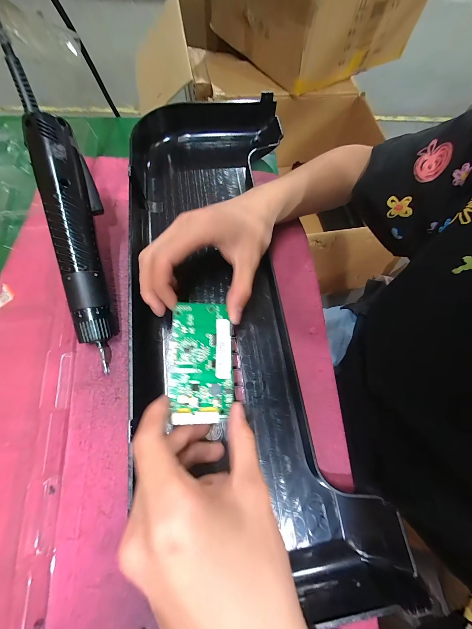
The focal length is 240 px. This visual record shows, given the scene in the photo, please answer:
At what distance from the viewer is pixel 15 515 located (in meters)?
0.189

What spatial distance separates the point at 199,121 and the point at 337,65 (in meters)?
0.798

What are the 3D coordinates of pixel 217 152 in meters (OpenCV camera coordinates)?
(-0.026, -0.227, 0.341)

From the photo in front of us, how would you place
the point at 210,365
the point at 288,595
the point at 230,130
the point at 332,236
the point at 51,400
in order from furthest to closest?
1. the point at 332,236
2. the point at 230,130
3. the point at 51,400
4. the point at 210,365
5. the point at 288,595

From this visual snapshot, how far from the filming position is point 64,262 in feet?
0.691

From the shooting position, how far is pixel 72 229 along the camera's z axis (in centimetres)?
20.9

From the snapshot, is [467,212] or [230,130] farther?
[230,130]

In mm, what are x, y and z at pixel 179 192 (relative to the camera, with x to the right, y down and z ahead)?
(-70, -151, 304)

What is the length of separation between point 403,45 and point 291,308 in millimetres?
1170

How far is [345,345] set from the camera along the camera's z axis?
0.421 m

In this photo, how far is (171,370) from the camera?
0.189m

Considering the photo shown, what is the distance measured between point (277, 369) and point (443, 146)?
0.269 metres

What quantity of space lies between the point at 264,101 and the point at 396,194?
0.655 ft

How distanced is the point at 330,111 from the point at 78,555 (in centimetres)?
121.3

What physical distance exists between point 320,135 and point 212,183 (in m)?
0.896

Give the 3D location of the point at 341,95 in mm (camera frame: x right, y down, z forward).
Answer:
(355, -740, 825)

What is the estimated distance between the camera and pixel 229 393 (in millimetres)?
190

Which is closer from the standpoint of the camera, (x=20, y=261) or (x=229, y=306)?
(x=229, y=306)

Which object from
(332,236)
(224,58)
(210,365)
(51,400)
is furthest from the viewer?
(224,58)

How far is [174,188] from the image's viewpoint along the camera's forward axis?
30.6cm

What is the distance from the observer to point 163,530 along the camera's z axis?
0.342 feet

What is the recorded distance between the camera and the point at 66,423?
21.2 centimetres

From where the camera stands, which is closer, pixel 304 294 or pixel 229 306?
pixel 229 306
